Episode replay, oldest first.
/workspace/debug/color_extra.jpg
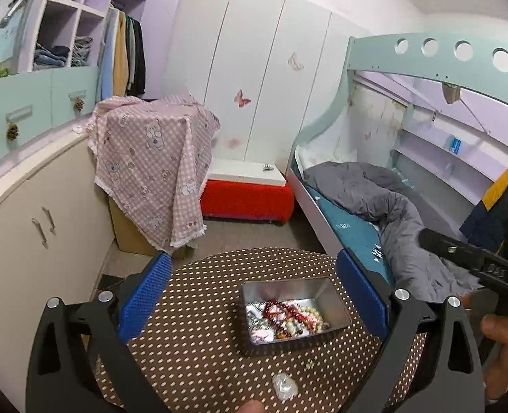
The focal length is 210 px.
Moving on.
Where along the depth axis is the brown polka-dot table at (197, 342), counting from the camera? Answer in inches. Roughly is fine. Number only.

10

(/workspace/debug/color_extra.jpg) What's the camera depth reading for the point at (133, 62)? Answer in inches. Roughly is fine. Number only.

35

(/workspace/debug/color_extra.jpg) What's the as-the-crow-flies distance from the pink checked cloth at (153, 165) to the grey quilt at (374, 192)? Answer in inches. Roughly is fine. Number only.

50

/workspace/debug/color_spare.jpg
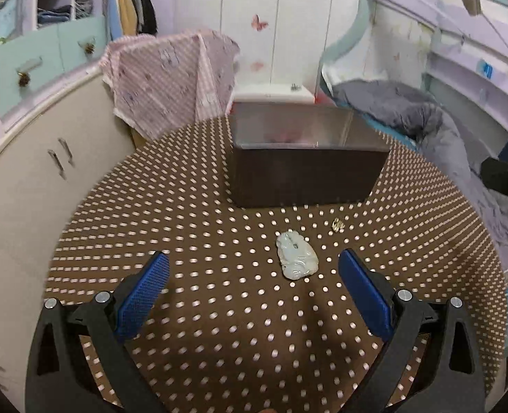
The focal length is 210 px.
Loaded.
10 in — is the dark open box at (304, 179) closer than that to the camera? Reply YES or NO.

YES

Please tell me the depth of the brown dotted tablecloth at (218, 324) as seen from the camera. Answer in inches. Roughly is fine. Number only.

5

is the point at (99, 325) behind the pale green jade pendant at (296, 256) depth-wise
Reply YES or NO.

NO

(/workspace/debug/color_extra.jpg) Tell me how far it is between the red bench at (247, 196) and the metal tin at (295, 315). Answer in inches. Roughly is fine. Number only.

48

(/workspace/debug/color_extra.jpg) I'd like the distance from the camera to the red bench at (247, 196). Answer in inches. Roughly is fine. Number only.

59

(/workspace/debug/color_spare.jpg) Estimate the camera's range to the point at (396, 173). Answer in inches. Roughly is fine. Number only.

10

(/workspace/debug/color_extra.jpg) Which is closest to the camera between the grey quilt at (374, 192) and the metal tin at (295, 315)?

metal tin

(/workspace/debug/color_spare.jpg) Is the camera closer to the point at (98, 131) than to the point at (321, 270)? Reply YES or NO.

NO

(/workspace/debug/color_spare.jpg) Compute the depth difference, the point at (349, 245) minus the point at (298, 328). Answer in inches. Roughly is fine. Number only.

2

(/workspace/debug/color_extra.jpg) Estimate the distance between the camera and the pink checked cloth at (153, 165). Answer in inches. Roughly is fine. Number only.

34

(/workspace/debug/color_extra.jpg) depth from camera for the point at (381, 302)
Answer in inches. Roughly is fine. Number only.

3

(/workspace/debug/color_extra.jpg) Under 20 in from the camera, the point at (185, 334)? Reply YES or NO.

YES

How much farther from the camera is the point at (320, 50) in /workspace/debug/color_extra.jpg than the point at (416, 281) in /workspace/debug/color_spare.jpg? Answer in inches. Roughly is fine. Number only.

45

